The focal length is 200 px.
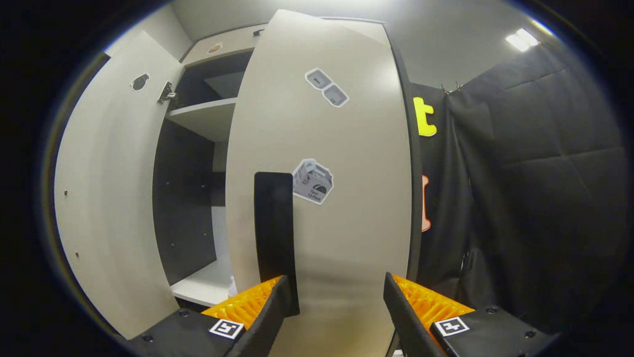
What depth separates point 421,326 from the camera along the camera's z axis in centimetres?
5.7

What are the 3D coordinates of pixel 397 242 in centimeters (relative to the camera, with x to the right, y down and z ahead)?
(10.6, 9.6, 22.9)

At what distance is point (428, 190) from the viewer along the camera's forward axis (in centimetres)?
86.0

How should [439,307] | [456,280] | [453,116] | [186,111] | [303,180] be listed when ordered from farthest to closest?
[453,116]
[456,280]
[186,111]
[303,180]
[439,307]

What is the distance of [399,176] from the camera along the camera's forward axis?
0.242m

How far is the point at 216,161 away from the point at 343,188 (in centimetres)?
53.3

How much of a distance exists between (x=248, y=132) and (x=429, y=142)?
95.8cm

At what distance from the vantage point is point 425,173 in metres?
0.867

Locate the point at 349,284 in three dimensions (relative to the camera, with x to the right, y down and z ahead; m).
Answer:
(0.041, 0.158, 0.221)

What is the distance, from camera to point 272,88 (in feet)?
0.817

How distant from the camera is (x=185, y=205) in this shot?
460mm

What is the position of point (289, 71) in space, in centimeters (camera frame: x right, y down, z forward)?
(-4.6, -18.5, 25.5)

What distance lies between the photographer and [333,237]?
22.8 cm

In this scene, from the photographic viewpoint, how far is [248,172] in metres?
0.231

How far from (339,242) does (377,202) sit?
7.4 centimetres

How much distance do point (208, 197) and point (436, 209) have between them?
1.017 m

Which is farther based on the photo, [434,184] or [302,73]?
[434,184]

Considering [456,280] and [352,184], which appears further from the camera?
[456,280]

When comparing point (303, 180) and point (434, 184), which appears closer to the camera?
point (303, 180)

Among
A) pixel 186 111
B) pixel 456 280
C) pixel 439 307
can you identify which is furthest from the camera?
pixel 456 280

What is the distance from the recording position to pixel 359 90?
0.257 m

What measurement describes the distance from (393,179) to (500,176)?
30.11 inches

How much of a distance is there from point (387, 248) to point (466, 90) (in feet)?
3.706
